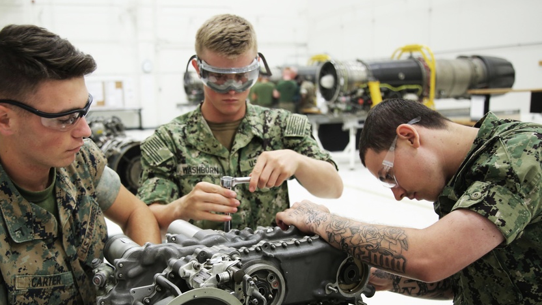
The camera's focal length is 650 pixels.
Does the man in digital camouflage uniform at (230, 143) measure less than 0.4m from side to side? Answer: No
